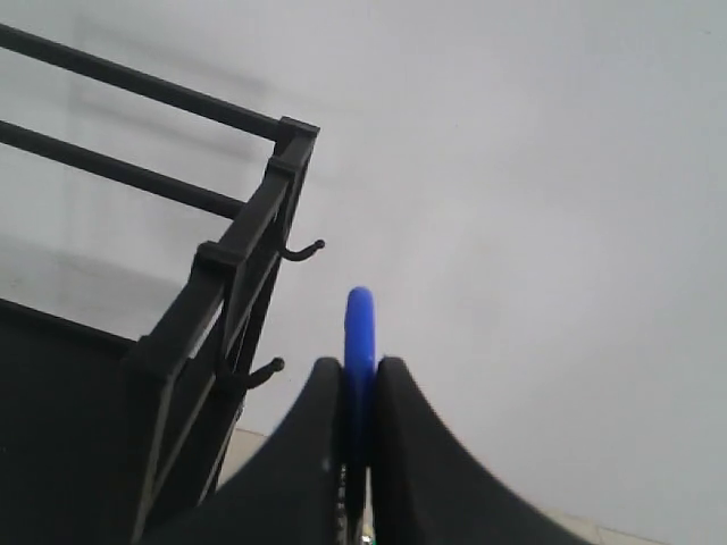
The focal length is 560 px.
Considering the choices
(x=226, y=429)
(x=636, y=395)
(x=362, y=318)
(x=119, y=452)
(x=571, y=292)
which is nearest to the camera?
(x=362, y=318)

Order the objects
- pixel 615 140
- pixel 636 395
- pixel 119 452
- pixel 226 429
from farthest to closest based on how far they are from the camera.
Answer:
pixel 636 395, pixel 615 140, pixel 226 429, pixel 119 452

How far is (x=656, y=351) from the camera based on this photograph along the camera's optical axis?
0.535 meters

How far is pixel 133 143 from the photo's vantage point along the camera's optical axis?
47.8cm

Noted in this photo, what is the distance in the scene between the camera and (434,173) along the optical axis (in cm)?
46.8

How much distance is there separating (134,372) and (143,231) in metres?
0.408

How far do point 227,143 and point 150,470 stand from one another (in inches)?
13.67

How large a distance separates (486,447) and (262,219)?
1.591 feet

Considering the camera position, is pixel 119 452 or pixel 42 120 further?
pixel 42 120

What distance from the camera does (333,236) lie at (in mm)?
505

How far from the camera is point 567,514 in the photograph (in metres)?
0.654

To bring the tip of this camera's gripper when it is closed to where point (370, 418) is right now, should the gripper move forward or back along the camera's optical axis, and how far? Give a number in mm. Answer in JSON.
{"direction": "back", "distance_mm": 23}

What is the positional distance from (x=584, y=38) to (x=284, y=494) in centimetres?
42.4

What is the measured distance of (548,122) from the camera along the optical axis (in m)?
0.441

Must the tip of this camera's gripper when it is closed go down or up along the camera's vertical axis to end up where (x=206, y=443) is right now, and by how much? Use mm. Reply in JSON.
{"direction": "down", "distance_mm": 97}

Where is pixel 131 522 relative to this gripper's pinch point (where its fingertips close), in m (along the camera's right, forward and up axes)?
(-0.069, 0.049, -0.051)

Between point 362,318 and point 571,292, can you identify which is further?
point 571,292

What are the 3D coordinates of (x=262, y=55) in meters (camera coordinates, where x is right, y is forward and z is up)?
(-0.076, 0.434, 0.149)

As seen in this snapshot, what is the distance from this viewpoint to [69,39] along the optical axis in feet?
1.443

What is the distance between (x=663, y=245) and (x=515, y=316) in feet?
0.458

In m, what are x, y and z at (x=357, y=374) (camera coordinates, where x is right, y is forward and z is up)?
(-0.001, 0.105, -0.024)

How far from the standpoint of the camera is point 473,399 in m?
0.582

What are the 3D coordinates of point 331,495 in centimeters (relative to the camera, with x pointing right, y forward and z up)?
(-0.4, 7.1, -3.1)

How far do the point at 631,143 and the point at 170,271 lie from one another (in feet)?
1.373

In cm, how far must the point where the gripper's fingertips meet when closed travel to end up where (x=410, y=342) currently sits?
44.2

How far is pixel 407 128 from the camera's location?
0.452 m

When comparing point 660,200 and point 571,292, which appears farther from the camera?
point 571,292
